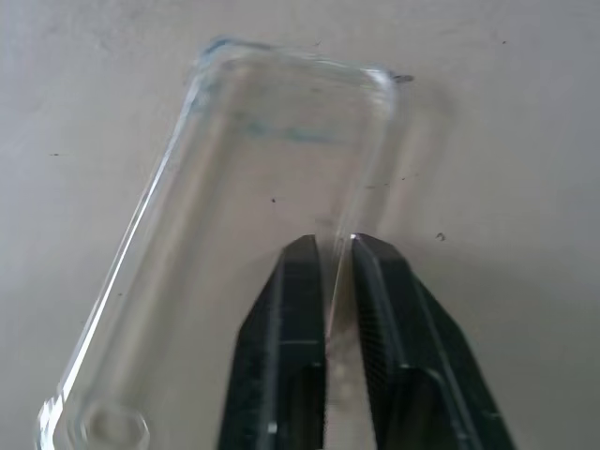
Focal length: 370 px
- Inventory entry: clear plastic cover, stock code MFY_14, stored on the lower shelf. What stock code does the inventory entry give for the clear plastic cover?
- The stock code given is MFY_14.
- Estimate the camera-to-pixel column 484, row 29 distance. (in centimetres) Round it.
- The camera is 12 cm from pixel column 484, row 29.
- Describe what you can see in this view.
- A clear, shallow plastic piece with rounded corners, resembling a phone case, lies at an angle on a plain grey surface. Two dark gripper jaws reach in from the bottom, on either side of its right edge. A few small dark specks are scattered over the surface.
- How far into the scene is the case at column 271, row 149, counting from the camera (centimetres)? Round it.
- 11 cm, roughly.
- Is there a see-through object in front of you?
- Yes, there is.
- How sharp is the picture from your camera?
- The picture is rather soft and slightly blurry.
